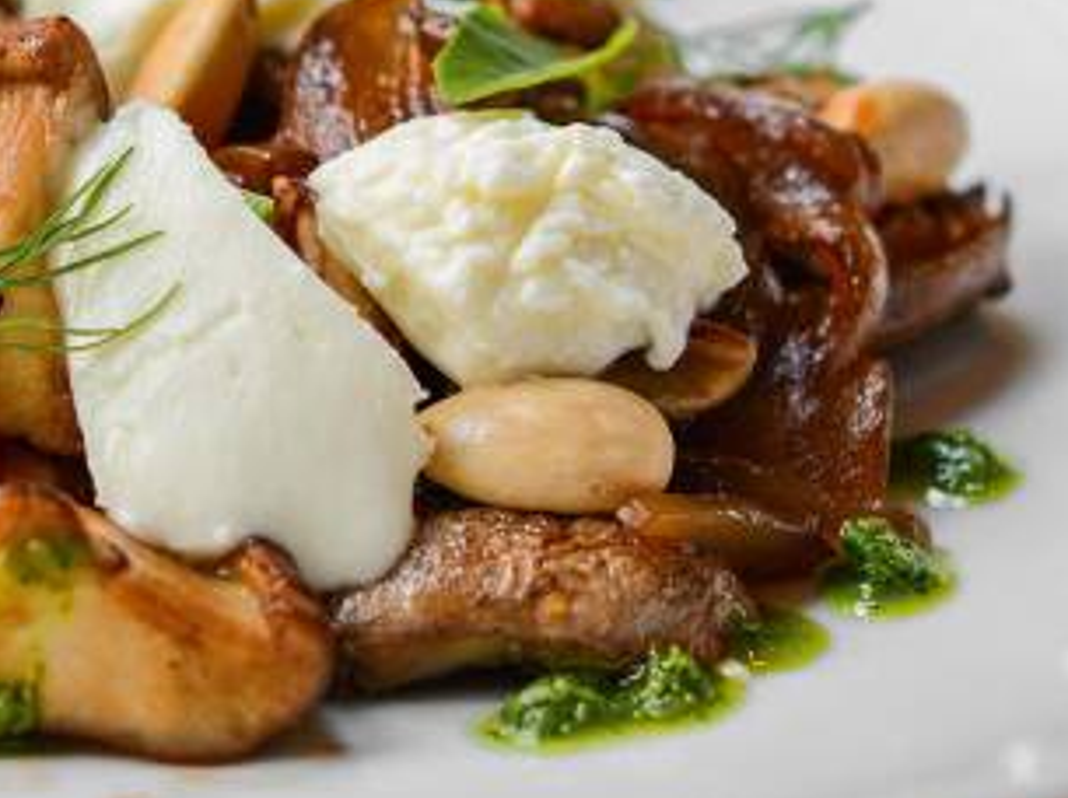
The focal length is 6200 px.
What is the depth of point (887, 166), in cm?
47.2
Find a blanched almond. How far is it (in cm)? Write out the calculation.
Pixel: (548, 446)
Edges: (425, 439), (674, 449)
Apparent size = sqrt((674 - 425)**2 + (449 - 439)**2) = 249 px
Actual size ~ 1.7 cm
Depth = focal length * actual size / apparent size = 6200 * 1.7 / 249 = 42.3 cm
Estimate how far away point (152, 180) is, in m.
0.44
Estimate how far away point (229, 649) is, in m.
0.41
